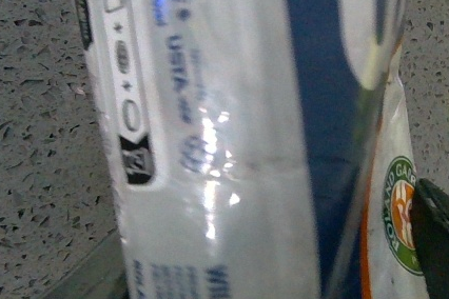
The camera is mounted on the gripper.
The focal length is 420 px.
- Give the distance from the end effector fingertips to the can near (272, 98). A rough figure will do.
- roughly 5 centimetres
